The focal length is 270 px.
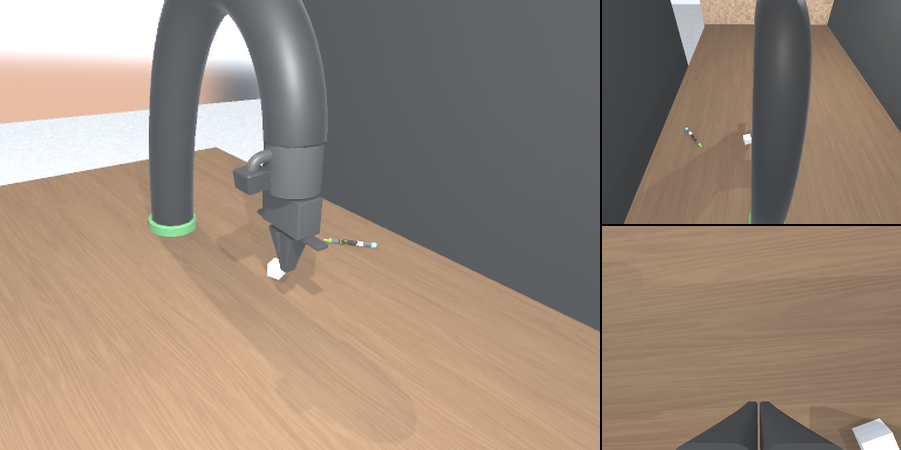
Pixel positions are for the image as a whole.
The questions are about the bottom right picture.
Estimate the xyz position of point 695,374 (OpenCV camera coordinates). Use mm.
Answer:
(-47, 30, 220)

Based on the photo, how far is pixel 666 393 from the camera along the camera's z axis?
225 mm

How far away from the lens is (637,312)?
21.7 cm

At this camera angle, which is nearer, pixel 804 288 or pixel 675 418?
pixel 804 288

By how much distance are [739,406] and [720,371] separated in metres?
0.033

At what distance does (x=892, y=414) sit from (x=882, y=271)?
112mm

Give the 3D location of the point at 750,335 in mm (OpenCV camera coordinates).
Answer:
(-1, -2, 212)

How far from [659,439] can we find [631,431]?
0.083 feet

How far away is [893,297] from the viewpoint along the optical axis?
0.200m

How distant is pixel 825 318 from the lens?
20.6 cm

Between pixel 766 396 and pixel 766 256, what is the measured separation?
11.2 centimetres

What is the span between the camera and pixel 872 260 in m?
0.197

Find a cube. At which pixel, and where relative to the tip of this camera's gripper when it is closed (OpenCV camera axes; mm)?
(875, 436), offset (87, 31, 55)

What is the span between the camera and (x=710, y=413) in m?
0.224

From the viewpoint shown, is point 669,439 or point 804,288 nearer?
point 804,288

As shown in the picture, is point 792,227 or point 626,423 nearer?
point 792,227

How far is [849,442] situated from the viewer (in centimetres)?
21.8

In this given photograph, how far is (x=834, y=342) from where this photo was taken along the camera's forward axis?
0.208 meters
